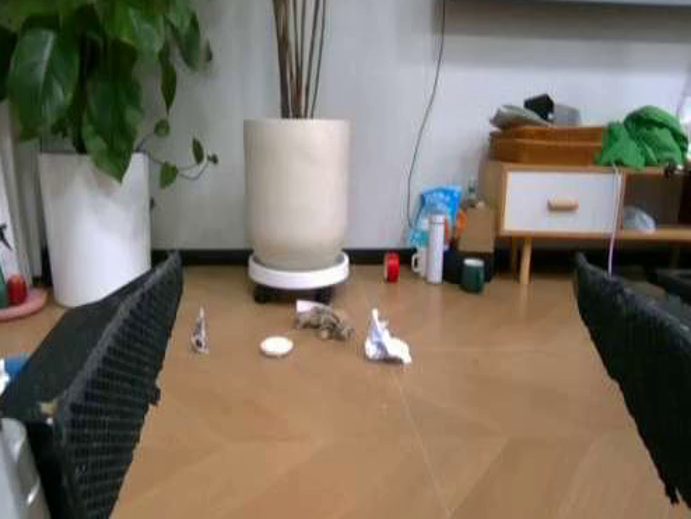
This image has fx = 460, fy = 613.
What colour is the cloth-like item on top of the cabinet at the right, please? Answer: Bright green.
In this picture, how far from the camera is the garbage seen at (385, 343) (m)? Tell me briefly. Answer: Maybe 1.25 meters.
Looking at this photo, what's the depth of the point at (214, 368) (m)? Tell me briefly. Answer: About 1.19 meters from the camera.
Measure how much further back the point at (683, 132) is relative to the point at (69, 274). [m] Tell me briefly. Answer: 0.31 meters more distance.
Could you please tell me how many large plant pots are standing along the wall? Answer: There are two large plant pots along the wall.
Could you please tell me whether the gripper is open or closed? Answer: It is open.
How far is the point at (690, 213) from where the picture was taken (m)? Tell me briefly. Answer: It's about 2.03 meters away.
